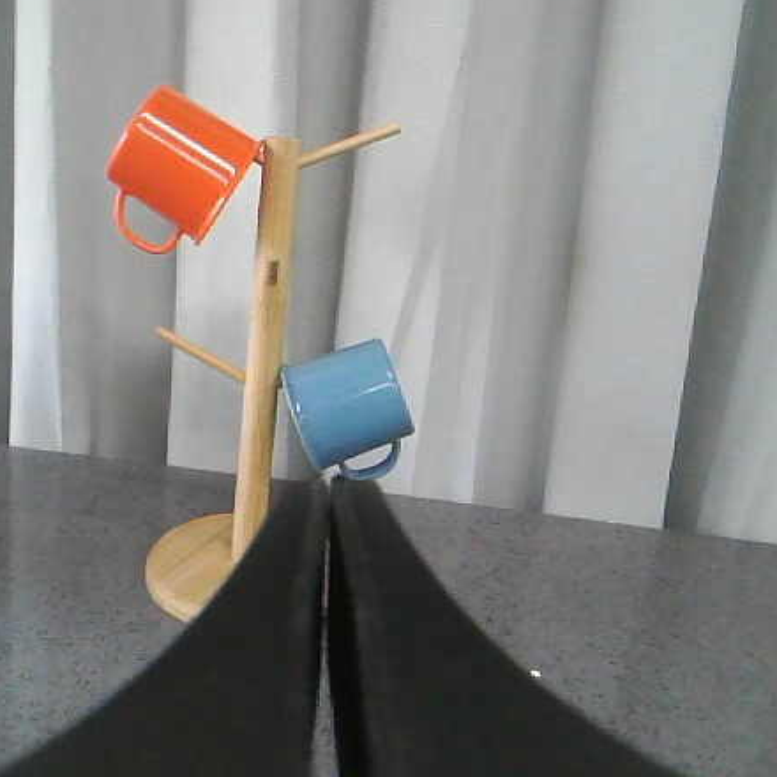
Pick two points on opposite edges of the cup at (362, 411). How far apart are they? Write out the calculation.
Real span ≈ 6.7 cm
Edge pixels: (299, 432), (403, 398)
Span in pixels = √((403 - 299)² + (432 - 398)²) = 109 px
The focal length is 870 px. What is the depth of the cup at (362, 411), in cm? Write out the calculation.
Distance from the camera = focal length · real span / span in pixels = 870 · 6.7 / 109 = 53.5 cm
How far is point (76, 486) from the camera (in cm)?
68.1
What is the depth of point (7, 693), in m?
0.46
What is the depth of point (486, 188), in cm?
64.3
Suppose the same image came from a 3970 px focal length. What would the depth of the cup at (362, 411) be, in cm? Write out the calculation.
Distance from the camera = focal length · real span / span in pixels = 3970 · 6.7 / 109 = 244.0 cm
